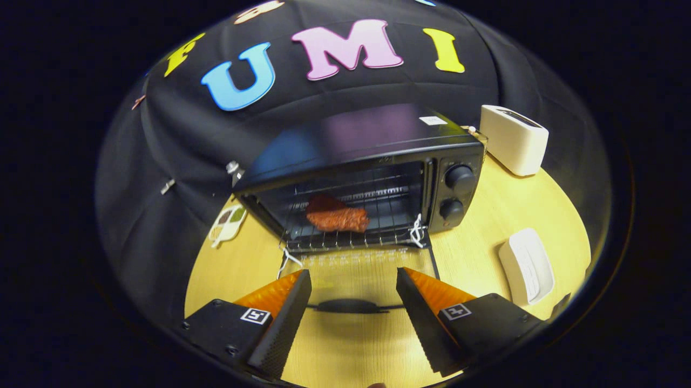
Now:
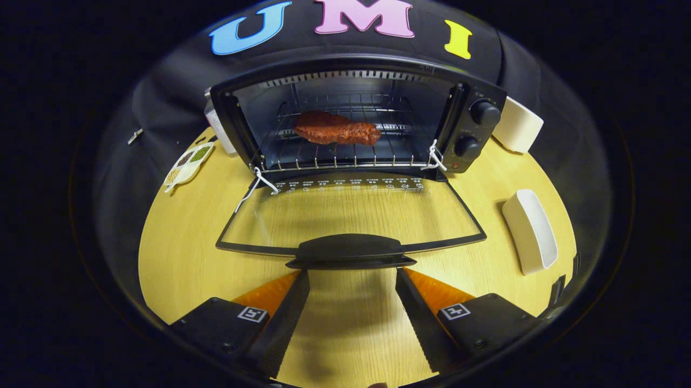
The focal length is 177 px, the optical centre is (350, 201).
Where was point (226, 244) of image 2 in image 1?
hidden
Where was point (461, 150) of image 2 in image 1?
[446, 214]
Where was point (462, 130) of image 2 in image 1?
[441, 198]
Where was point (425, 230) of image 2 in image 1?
hidden
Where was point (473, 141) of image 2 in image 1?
[455, 204]
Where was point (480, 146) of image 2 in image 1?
[464, 206]
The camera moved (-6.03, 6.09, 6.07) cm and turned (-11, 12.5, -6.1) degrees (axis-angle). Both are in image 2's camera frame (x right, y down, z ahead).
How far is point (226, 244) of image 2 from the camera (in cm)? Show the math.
Same point in image 1: hidden, so can't triangulate
Depth ~ 18.8 cm
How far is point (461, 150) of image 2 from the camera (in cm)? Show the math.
Same point in image 1: (446, 214)
Lens distortion: too large to triangulate
Depth ~ 17.9 cm
